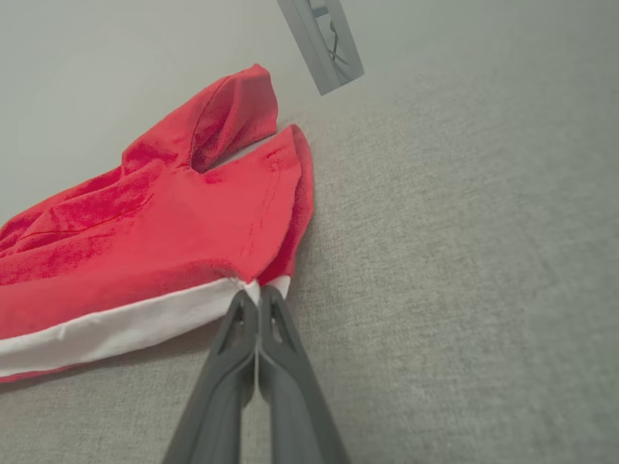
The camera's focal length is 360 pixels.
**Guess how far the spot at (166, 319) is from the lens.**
Along the camera's viewing axis, the spot at (166, 319) is 0.136 meters out.

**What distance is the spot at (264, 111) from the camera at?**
The estimated depth of the spot at (264, 111) from the camera is 0.267 meters.

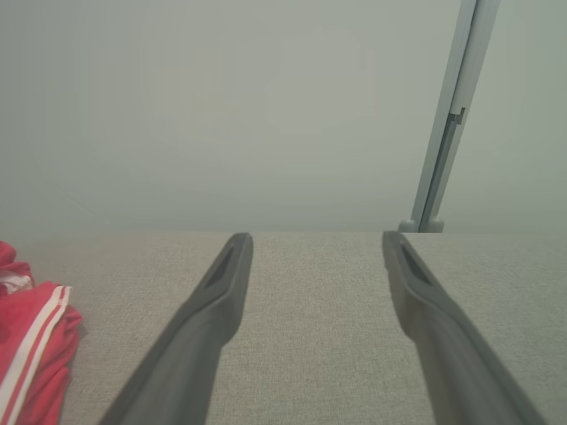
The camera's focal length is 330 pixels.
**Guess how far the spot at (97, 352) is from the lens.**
Along the camera's viewing axis, the spot at (97, 352) is 0.275 meters out.

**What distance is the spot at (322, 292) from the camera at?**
The estimated depth of the spot at (322, 292) from the camera is 0.335 meters.

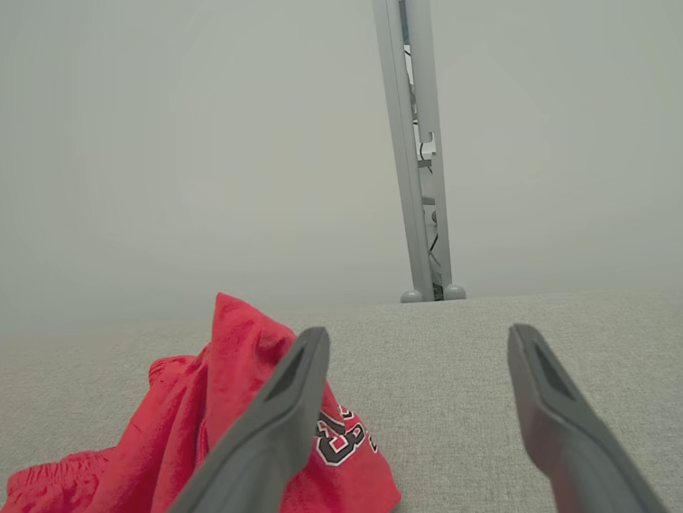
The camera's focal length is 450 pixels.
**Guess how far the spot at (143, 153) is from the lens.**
Along the camera's viewing axis, the spot at (143, 153) is 0.789 meters out.

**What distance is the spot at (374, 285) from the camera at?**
The estimated depth of the spot at (374, 285) from the camera is 0.798 meters.

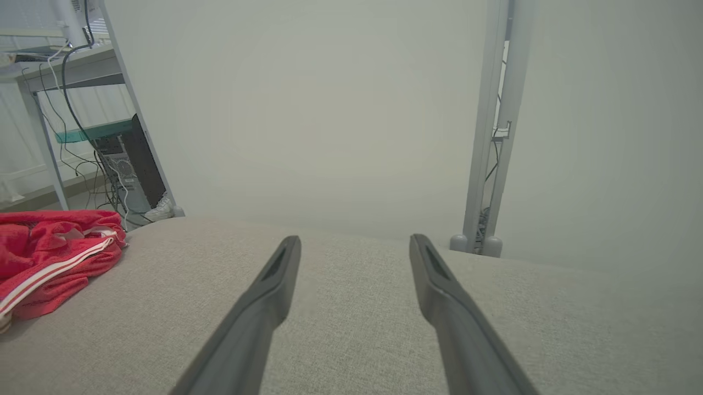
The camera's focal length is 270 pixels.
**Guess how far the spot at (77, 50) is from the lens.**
Along the camera's viewing axis, the spot at (77, 50) is 0.820 meters out.

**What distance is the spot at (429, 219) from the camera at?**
The estimated depth of the spot at (429, 219) from the camera is 0.669 meters.

